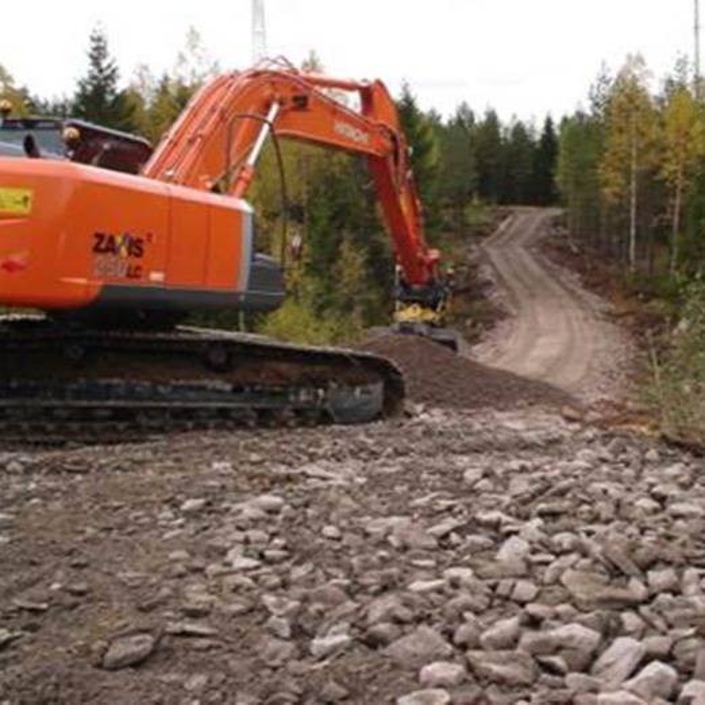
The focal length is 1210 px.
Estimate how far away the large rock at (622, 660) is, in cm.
361.5
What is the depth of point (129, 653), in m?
3.785
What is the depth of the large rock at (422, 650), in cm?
374.6
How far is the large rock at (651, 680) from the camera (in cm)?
345.9
